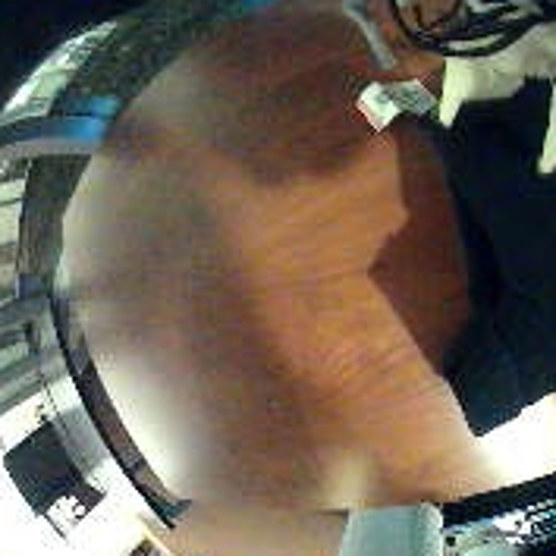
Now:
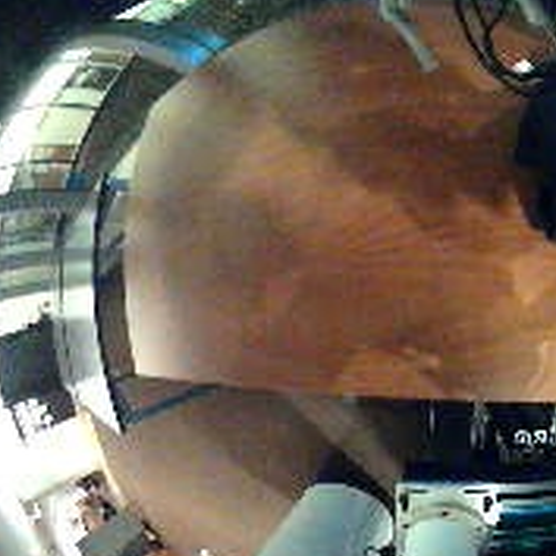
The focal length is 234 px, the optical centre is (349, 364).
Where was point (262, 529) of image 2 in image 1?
[320, 552]
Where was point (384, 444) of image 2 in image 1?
hidden
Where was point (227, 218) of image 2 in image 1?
[204, 377]
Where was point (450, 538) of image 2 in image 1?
out of view
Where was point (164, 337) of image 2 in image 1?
[189, 475]
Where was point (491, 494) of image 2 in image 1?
[520, 517]
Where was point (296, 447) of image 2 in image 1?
hidden
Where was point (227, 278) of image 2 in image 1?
[233, 434]
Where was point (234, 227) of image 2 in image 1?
[216, 388]
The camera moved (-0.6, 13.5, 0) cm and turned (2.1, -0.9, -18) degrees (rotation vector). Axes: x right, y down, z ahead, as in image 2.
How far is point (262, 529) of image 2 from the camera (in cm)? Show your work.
Same point in image 1: (320, 552)
Lens distortion: too large to triangulate
Depth by eye ≈ 161.1 cm
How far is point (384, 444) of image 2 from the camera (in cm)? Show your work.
Same point in image 1: hidden, so can't triangulate
Depth by eye ≈ 102.7 cm
